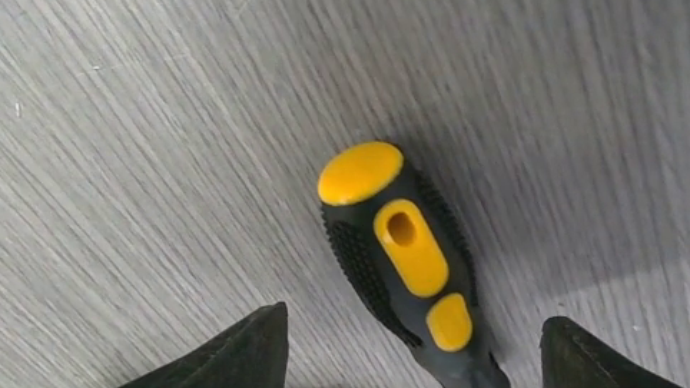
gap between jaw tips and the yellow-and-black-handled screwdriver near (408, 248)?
1.3 inches.

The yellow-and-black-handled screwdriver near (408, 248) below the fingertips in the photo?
No.

